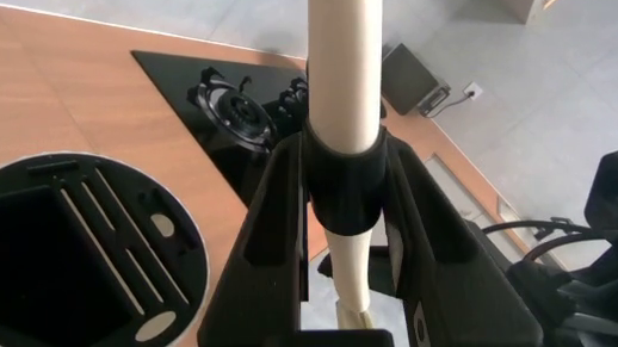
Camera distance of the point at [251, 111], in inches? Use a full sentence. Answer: From the viewpoint of this photo, the point at [251, 111] is 30 inches away.
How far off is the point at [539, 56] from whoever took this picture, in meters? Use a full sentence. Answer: The point at [539, 56] lies at roughly 1.72 meters from the camera.
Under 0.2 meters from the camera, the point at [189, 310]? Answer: no
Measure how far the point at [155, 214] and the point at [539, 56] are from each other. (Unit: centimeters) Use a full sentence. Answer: Measured in 3D, the distance from the point at [155, 214] to the point at [539, 56] is 193 centimeters.
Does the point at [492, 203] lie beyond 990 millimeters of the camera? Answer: yes
